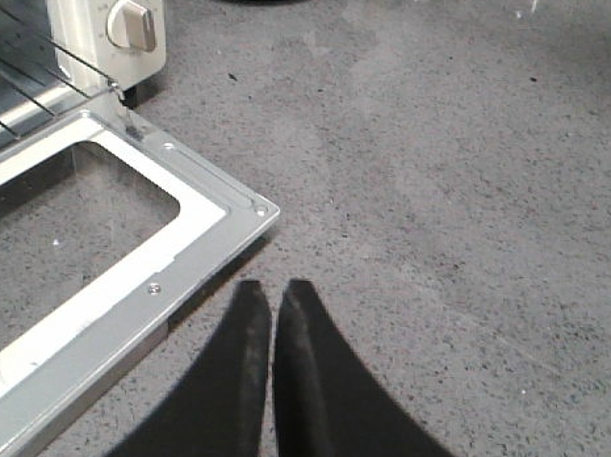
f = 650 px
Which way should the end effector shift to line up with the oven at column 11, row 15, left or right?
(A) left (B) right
(A) left
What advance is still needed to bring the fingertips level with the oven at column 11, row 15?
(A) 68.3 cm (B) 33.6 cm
(B) 33.6 cm
